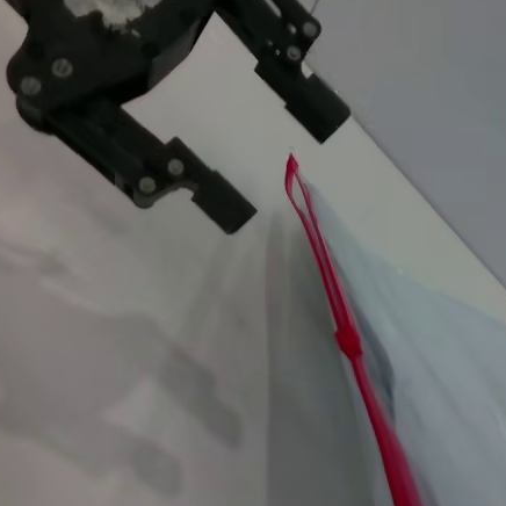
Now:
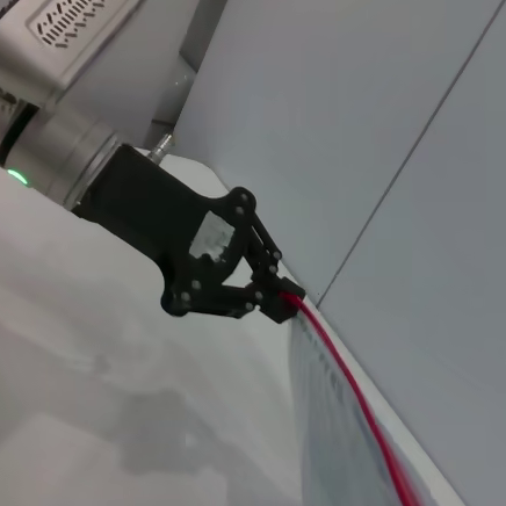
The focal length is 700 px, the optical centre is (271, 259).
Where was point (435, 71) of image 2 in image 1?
out of view
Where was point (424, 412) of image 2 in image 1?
[425, 156]
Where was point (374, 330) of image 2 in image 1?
[365, 70]
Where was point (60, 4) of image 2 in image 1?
out of view
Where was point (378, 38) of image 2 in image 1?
out of view
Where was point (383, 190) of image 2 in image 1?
out of view
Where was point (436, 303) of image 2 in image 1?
[439, 22]
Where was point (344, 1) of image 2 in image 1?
out of view
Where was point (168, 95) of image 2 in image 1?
out of view
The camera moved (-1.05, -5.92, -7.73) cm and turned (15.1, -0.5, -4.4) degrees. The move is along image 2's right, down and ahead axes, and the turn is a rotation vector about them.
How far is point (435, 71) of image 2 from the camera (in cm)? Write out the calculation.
Same point in image 1: out of view, so can't triangulate
Estimated depth ≈ 61.3 cm
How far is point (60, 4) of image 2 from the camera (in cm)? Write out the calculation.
Same point in image 1: out of view, so can't triangulate
Estimated depth ≈ 30.0 cm
